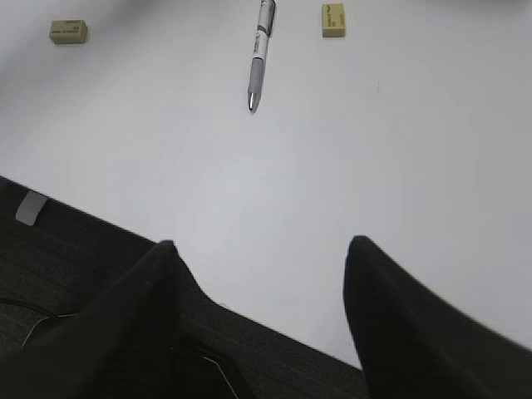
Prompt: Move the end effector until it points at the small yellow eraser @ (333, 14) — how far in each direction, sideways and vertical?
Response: Right: 76mm, then up: 58mm.

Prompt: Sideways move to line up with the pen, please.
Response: Right: 10mm.

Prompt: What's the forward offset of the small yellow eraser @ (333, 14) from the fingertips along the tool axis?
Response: Roughly 336mm.

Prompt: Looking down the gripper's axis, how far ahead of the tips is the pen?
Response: Roughly 346mm.

